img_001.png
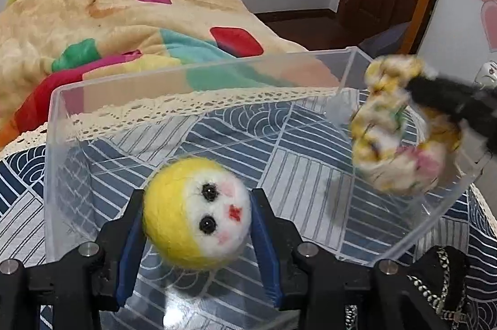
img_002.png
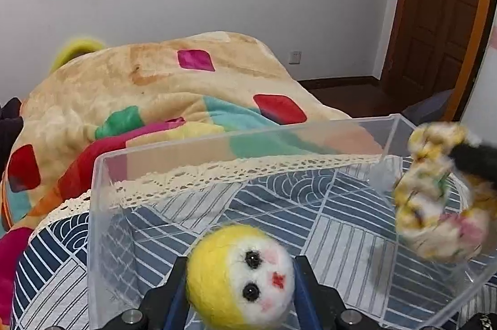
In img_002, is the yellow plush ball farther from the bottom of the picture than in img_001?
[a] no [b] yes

a

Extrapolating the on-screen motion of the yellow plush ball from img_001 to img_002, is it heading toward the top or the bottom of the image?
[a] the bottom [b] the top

a

